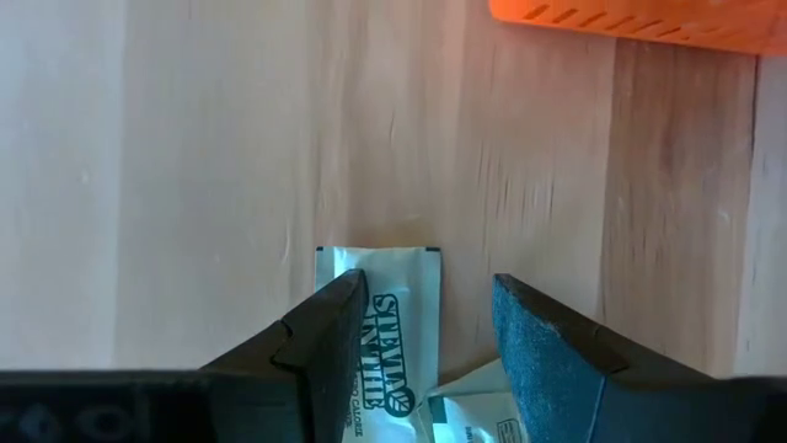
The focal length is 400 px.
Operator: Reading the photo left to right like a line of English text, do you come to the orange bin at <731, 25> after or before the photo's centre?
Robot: after
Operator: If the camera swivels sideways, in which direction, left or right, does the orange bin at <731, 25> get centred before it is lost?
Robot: right
